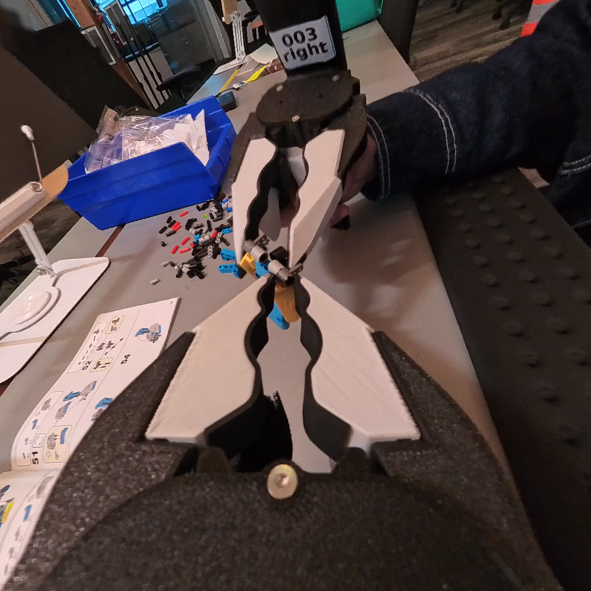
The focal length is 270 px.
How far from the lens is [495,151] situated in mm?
274

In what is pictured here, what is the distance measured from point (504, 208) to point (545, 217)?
31 mm

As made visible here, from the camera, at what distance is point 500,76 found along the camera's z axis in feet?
0.855

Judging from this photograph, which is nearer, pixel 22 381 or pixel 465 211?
pixel 465 211

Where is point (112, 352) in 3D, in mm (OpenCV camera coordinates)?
(-209, 66, 304)

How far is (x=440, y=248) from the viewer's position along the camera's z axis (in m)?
0.263

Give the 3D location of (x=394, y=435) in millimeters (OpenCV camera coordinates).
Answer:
(23, 33, 63)

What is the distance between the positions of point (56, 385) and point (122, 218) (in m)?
0.344

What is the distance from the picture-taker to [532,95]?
25.7 cm

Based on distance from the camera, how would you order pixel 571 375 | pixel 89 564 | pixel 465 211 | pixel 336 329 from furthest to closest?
pixel 465 211 → pixel 571 375 → pixel 336 329 → pixel 89 564

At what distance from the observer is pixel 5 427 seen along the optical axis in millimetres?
280

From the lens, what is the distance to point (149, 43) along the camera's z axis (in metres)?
4.219

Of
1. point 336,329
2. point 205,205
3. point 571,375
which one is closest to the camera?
point 336,329

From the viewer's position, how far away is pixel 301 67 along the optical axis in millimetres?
209

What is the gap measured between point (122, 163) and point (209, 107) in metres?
0.226

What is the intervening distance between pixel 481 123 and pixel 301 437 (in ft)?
1.042

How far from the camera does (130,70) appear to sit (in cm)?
309.6

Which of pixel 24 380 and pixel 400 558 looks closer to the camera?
pixel 400 558

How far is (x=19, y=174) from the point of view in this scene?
13.23 inches

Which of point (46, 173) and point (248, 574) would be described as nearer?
point (248, 574)

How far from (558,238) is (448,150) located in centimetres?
12.2

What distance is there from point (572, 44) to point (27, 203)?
22.46 inches

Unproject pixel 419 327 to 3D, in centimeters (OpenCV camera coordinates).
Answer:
(10.2, 2.7, 22.9)
